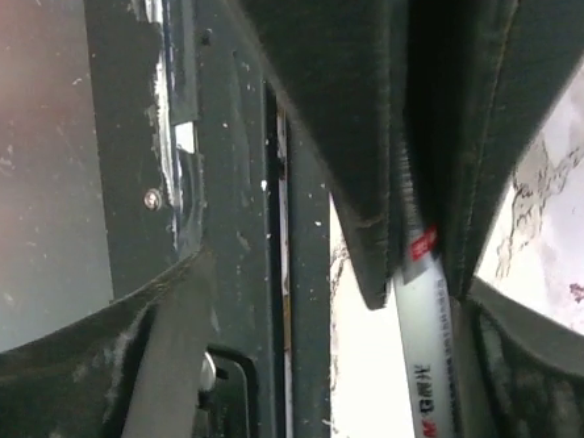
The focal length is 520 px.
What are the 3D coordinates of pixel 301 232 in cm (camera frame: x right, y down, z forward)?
(0.5, 0.6, 25.6)

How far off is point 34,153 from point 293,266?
206 millimetres

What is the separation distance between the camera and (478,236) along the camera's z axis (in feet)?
0.29

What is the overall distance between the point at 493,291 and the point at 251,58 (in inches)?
6.94

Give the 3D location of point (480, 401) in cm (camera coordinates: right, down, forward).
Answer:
(3.3, 3.2, 8.8)

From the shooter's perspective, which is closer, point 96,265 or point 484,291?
point 484,291

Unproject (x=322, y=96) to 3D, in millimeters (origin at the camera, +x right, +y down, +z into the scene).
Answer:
(4, -14, 58)

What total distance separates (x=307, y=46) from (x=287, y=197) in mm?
208

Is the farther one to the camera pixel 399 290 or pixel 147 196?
pixel 147 196

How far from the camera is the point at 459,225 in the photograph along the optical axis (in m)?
0.09

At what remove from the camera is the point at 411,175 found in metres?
0.09

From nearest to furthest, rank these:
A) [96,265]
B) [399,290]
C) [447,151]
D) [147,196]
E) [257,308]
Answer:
[447,151] < [399,290] < [257,308] < [147,196] < [96,265]

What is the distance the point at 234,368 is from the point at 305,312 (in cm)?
5.6

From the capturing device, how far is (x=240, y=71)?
25.2 centimetres

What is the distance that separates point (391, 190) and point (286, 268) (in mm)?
189

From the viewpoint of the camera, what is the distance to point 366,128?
2.50 inches

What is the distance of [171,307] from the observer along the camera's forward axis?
10.6cm

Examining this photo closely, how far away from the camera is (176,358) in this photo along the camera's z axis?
0.11 m

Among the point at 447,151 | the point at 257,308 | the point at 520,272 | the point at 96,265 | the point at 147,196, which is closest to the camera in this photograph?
the point at 447,151

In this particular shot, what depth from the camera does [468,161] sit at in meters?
0.07

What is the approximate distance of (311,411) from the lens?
0.28 meters

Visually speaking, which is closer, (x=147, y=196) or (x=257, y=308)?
(x=257, y=308)

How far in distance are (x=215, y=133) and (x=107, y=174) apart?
0.09m
